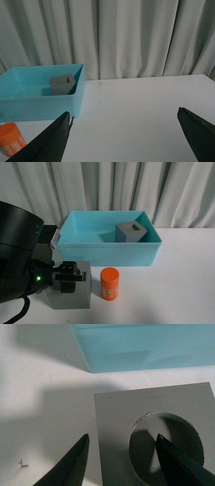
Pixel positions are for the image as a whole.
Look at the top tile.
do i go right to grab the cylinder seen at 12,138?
No

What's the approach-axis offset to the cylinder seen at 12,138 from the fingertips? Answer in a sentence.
The forward offset of the cylinder seen at 12,138 from the gripper's fingertips along the gripper's pointing direction is 0.130 m.

